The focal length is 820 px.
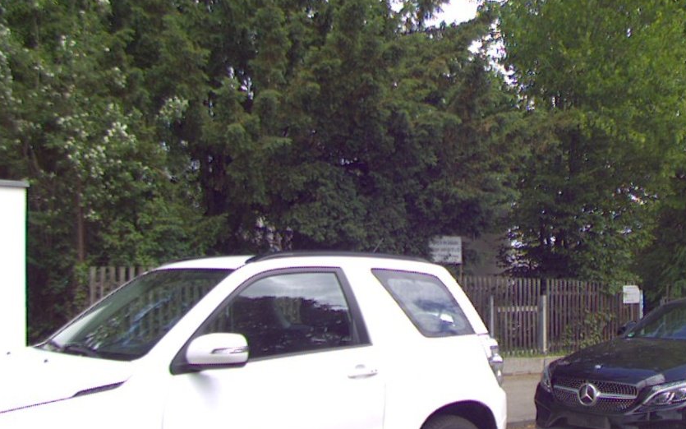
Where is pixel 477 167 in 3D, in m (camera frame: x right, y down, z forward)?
(1.91, -0.64, 11.52)

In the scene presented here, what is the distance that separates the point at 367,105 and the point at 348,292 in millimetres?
5359

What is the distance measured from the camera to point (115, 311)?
5.16 metres

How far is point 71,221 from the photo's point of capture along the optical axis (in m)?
9.75

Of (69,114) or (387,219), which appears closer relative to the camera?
(69,114)

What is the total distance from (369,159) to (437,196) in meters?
1.07

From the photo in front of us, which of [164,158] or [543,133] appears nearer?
[164,158]

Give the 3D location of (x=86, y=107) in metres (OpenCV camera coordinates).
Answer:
(-2.94, -1.17, 9.73)

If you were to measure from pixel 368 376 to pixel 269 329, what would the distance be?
161 centimetres

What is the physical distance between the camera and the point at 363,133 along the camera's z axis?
33.7 feet

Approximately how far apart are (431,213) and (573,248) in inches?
140

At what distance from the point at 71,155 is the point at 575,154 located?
8.22 meters

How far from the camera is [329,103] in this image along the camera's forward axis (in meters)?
9.94

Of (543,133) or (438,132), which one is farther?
(543,133)

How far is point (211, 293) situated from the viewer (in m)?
4.16

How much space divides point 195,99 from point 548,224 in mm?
5818

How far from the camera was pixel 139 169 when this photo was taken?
9.35m

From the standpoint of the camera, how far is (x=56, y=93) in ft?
32.3

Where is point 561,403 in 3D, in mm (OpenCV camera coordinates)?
(1951, 1614, 7079)

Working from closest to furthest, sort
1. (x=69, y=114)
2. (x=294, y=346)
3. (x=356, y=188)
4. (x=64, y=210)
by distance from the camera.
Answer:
1. (x=294, y=346)
2. (x=69, y=114)
3. (x=64, y=210)
4. (x=356, y=188)

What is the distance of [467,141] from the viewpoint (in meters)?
11.1

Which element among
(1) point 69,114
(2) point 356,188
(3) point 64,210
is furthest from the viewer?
(2) point 356,188

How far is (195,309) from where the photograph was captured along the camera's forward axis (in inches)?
157
